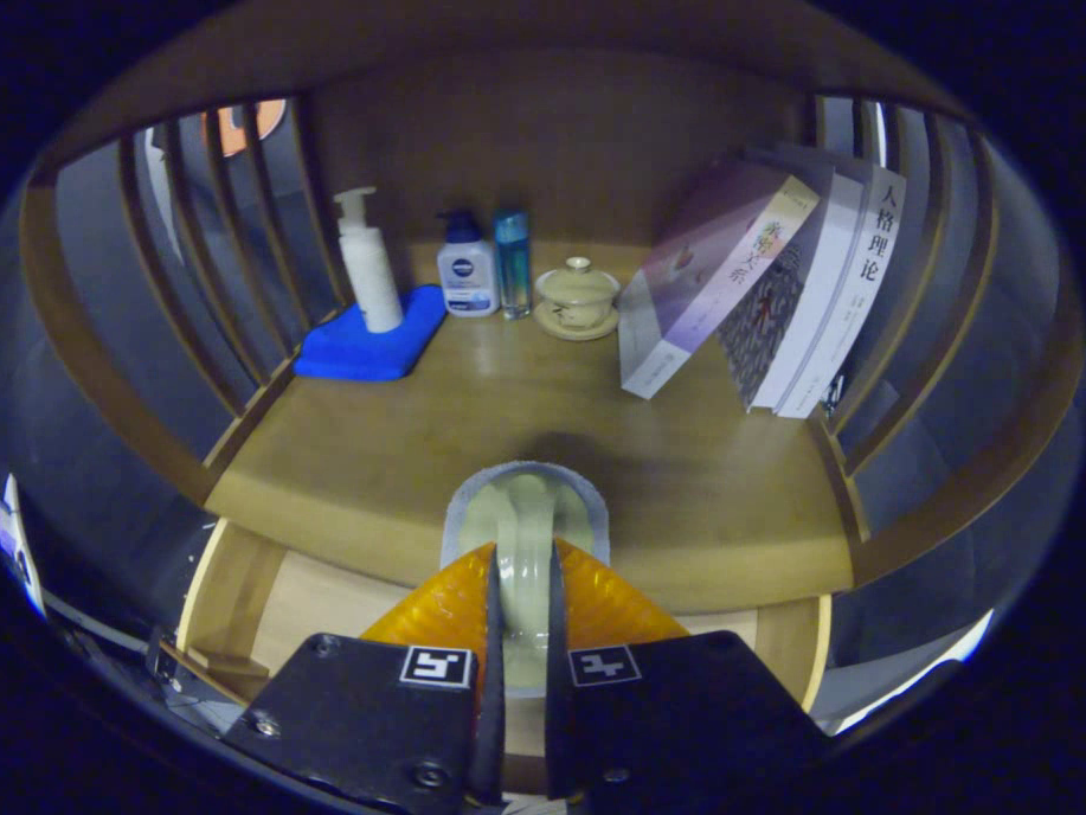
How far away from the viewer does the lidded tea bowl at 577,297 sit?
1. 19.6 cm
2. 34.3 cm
2
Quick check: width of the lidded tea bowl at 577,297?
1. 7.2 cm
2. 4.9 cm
1
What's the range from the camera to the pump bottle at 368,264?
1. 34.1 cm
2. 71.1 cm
1
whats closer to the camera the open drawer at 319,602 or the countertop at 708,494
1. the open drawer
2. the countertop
2
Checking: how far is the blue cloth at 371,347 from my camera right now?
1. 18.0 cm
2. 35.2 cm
2
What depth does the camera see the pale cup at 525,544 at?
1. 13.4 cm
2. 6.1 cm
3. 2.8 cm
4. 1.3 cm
1
